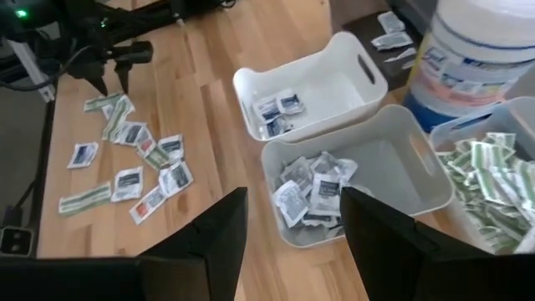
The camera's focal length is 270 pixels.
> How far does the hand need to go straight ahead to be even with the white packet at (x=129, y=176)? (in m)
Approx. 0.316 m.
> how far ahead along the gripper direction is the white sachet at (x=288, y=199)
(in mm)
Still 211 mm.
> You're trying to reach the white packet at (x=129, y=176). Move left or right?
Left, as far as I can tell.
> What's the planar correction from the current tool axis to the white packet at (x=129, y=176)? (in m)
You'd move 0.255 m to the left and 0.147 m down.
